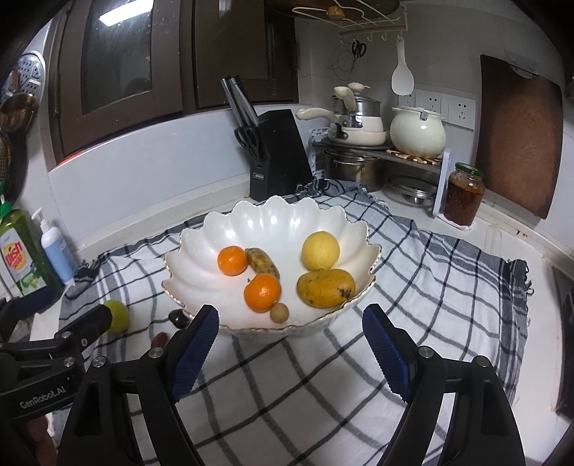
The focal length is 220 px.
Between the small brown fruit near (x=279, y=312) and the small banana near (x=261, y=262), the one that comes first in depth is the small brown fruit.
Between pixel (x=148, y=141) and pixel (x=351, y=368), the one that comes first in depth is pixel (x=351, y=368).
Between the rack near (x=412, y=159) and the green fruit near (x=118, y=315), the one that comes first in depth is the green fruit.
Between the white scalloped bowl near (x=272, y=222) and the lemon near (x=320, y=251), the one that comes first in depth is the lemon.
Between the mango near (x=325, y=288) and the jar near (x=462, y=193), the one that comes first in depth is the mango.
